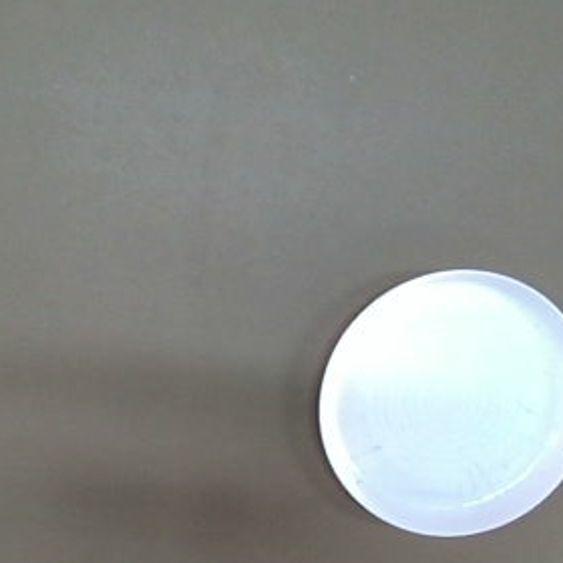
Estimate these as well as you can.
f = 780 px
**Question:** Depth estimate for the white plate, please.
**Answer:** ~0.54 m.

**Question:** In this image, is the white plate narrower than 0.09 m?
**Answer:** No.

